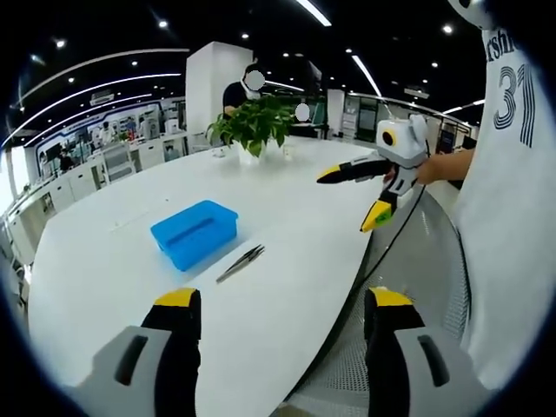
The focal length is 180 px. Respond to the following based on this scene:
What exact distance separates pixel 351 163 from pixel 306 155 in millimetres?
871

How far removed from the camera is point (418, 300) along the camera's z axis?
0.211 metres

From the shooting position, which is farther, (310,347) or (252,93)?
(252,93)

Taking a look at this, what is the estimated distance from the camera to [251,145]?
0.749m

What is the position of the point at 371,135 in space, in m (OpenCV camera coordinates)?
(2.947, -2.410, 5.030)

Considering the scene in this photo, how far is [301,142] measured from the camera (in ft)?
5.039

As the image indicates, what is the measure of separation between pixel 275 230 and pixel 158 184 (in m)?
0.589

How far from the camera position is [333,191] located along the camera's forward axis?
2.049 feet

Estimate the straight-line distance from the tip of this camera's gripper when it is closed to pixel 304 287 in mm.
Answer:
184

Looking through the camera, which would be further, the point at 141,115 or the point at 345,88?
the point at 345,88

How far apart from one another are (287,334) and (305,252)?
17.7 centimetres

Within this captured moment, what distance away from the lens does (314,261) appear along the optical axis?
335mm

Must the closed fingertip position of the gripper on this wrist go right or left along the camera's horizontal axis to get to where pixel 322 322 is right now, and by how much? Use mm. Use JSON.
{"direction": "right", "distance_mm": 58}

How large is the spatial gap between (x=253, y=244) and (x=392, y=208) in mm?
272

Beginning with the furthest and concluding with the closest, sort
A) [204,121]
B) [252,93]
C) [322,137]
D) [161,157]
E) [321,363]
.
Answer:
[204,121]
[161,157]
[322,137]
[252,93]
[321,363]

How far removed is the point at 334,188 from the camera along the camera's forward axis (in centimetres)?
64.9

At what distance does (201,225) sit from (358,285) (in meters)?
0.371

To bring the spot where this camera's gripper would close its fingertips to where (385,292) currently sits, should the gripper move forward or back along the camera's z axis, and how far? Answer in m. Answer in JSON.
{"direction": "back", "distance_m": 0.024}

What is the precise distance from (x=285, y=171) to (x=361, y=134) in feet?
18.394

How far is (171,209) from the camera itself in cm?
48.7

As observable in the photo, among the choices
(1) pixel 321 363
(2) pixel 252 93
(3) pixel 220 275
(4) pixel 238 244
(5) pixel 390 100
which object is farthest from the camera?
(5) pixel 390 100

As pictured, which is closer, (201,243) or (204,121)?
(201,243)

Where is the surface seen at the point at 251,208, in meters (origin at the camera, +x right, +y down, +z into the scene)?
(-0.079, -0.003, 0.504)

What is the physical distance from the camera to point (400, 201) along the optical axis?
0.208 meters

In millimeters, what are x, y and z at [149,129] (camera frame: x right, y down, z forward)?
(-2292, -1425, 2395)

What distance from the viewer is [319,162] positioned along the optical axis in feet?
3.128

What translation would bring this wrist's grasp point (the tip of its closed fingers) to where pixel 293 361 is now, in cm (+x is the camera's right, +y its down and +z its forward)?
(1.3, 13.2, 5.5)
